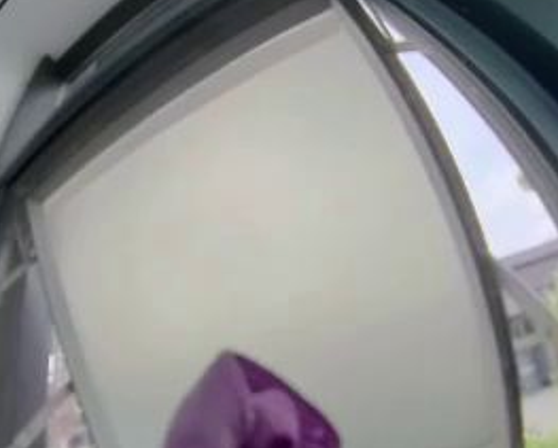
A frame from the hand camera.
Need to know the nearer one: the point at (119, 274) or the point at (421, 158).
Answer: The point at (421, 158).
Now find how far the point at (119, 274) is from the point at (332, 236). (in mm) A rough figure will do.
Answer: 394 mm.
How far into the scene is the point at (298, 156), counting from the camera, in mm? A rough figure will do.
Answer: 504 mm.
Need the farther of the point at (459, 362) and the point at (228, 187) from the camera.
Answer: The point at (228, 187).
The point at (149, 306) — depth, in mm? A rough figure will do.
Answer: 530 mm.
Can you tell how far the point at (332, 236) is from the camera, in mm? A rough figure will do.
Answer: 470 mm.
